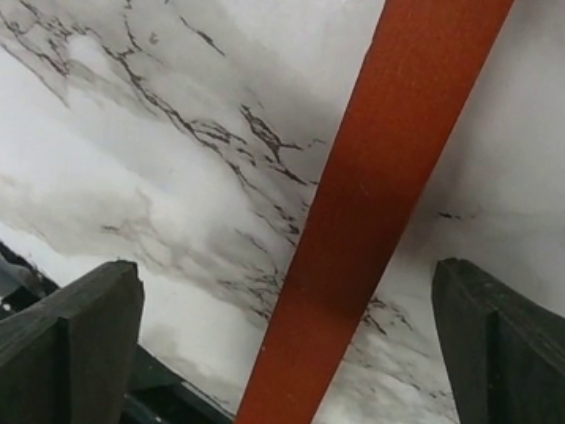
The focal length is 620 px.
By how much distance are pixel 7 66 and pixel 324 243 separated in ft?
0.36

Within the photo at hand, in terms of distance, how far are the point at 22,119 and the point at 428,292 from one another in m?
0.13

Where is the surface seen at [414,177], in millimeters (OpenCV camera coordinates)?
(27, -7, 125)

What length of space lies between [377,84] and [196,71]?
5.5 cm

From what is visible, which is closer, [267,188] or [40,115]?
[267,188]

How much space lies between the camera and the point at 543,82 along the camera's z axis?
12.1 centimetres

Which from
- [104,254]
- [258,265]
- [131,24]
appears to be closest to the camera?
[131,24]

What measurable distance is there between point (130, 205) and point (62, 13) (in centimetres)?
5.7

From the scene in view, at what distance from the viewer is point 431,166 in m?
0.12

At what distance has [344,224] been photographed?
0.14 meters

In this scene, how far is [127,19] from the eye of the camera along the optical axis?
0.15 metres

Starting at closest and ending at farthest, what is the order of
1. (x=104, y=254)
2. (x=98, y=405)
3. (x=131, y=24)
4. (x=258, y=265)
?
(x=98, y=405)
(x=131, y=24)
(x=258, y=265)
(x=104, y=254)

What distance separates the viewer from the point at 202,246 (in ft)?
0.60

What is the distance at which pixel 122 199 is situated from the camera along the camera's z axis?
0.611ft

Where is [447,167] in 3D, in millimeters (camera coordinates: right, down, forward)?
(37, -10, 138)

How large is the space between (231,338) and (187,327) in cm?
1.6

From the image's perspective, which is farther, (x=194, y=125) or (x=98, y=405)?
(x=194, y=125)

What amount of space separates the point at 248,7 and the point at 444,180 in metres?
0.06

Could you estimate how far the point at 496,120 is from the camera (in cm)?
12.8

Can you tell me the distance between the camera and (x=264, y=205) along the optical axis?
16.5 cm

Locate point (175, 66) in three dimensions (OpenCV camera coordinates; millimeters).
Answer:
(-27, -36, 156)

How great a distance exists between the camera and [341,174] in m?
0.13

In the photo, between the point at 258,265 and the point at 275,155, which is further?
the point at 258,265
